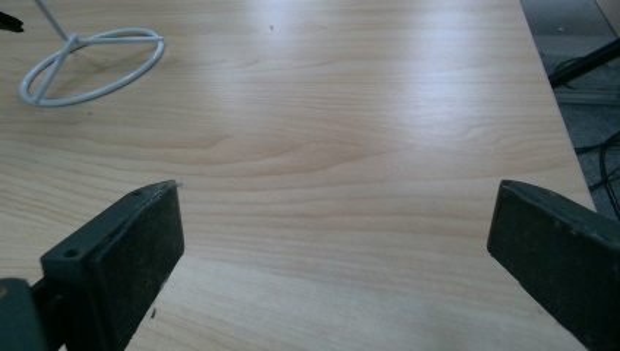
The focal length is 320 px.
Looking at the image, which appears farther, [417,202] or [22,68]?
[22,68]

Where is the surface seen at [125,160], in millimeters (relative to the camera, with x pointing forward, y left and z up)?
(212, 124, 10)

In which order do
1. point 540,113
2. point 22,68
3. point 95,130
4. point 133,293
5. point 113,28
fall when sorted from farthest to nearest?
point 113,28
point 22,68
point 95,130
point 540,113
point 133,293

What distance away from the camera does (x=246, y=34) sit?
314mm

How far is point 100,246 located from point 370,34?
0.902 ft

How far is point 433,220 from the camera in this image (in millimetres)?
152

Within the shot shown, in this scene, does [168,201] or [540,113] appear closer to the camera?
[168,201]

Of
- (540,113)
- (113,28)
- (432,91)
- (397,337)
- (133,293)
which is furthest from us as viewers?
(113,28)

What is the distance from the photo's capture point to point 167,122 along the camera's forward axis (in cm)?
23.4

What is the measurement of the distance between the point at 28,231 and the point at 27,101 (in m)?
0.166

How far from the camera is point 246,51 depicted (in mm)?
291

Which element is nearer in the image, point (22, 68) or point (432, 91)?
point (432, 91)

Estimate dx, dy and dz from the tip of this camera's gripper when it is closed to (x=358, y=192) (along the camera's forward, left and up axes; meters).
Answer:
(0.056, -0.017, -0.003)

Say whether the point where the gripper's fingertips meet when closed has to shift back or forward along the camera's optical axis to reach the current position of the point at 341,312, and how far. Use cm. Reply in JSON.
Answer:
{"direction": "forward", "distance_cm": 1.8}

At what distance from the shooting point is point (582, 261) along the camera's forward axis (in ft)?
0.211

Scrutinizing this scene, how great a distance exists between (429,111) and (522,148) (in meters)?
0.056

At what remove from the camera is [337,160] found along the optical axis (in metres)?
0.186

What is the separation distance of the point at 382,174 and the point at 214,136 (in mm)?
115

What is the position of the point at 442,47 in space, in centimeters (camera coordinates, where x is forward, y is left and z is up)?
(25.0, -10.5, 10.1)

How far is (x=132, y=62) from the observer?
1.015ft

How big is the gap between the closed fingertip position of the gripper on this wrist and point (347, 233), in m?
0.048

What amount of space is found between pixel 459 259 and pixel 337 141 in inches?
3.76

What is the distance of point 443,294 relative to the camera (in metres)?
0.129

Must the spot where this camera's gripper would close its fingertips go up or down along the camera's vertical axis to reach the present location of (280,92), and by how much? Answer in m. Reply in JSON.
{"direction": "up", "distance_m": 0.068}

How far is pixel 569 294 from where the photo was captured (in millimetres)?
68

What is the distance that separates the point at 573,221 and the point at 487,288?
0.073 m

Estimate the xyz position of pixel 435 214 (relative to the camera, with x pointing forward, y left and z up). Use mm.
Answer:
(154, -61, -19)
